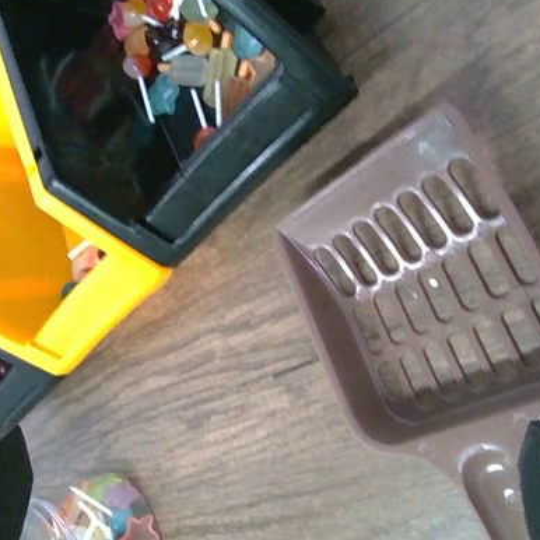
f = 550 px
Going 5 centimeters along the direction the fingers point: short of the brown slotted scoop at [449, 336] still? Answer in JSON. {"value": true}
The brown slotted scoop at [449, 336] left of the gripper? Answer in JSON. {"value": false}
